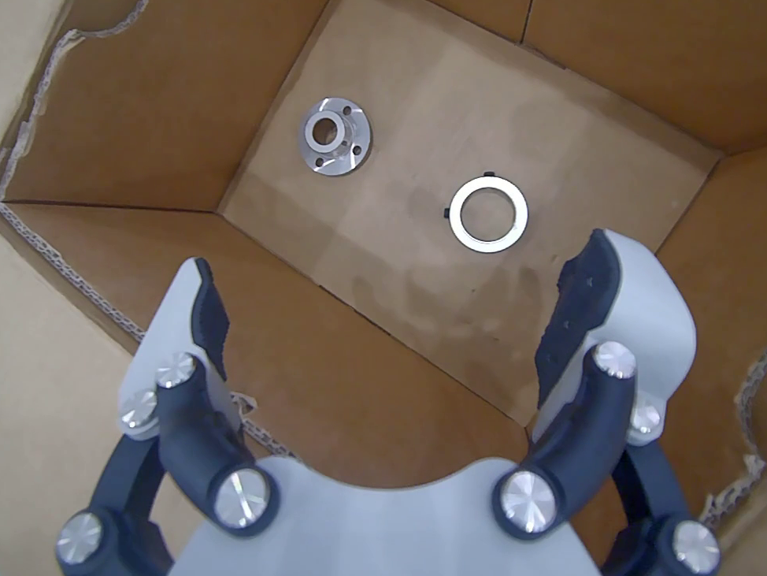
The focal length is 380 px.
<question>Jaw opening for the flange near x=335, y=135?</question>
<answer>5.0 centimeters</answer>
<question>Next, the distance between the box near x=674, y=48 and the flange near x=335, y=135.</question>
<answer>21.0 centimeters</answer>
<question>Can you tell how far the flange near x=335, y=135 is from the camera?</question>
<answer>27.6 centimeters</answer>
